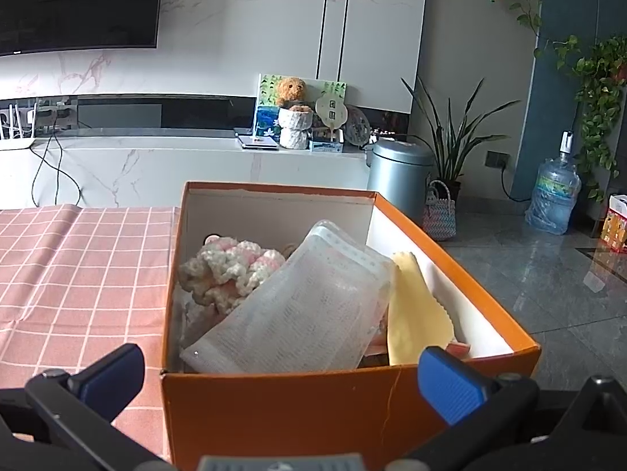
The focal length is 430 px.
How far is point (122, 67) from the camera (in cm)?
164.7
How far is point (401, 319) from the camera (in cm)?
27.9
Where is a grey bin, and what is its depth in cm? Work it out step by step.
Location: (398, 172)
Edge pixels: (369, 173), (426, 185)
Size in pixels = sqrt((426 - 369)**2 + (185 - 173)**2) = 58 px
Physical size ~ 23.1 cm
Distance = focal length * physical size / size in pixels = 430 * 23.1 / 58 = 171.3 cm
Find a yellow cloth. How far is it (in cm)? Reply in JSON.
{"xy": [418, 322], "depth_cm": 28.0}
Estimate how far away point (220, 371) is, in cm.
21.8
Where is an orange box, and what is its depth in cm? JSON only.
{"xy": [373, 412], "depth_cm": 20.4}
